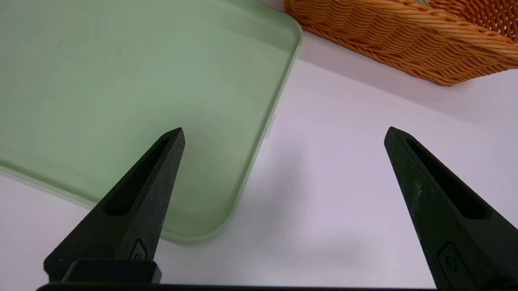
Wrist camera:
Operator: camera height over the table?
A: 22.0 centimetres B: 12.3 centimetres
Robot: A
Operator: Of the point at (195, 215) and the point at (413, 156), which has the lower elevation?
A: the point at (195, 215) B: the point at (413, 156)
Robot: A
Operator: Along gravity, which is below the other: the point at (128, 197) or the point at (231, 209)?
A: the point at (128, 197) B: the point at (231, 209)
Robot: B
